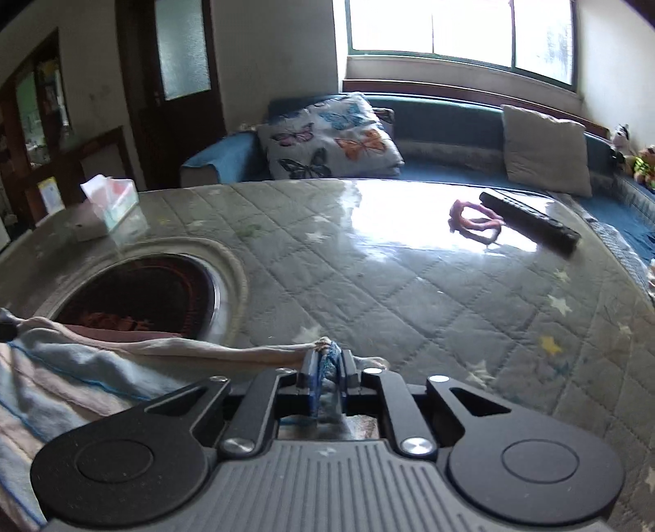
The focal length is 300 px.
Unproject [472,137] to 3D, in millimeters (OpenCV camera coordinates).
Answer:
(823, -824, 1439)

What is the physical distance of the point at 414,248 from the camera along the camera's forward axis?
12.23 inches

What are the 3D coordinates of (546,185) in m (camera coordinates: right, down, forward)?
(1.220, -0.543, 1.309)

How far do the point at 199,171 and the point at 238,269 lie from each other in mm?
1040

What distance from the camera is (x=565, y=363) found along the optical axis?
0.589ft

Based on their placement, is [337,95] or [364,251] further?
[337,95]

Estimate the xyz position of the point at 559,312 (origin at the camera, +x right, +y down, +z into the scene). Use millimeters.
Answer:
(216, 27, 221)

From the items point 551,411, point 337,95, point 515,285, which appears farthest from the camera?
point 337,95

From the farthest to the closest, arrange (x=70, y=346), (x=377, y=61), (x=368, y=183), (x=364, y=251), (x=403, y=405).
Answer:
1. (x=377, y=61)
2. (x=368, y=183)
3. (x=364, y=251)
4. (x=70, y=346)
5. (x=403, y=405)

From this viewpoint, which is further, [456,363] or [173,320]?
[173,320]

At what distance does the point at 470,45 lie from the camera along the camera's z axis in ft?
5.557

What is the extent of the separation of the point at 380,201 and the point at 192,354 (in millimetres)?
317

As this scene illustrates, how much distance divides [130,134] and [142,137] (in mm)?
111

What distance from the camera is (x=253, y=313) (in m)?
0.250

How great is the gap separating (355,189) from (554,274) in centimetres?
30.0

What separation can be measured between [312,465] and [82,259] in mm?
483

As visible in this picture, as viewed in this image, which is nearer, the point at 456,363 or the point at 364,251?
the point at 456,363

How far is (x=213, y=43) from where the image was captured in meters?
1.406

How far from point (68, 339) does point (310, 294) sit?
241 millimetres

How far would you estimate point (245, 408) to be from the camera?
72 mm

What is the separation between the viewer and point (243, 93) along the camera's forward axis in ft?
5.340

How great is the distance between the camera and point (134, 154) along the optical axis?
1.968 m

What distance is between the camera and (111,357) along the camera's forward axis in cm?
19.0
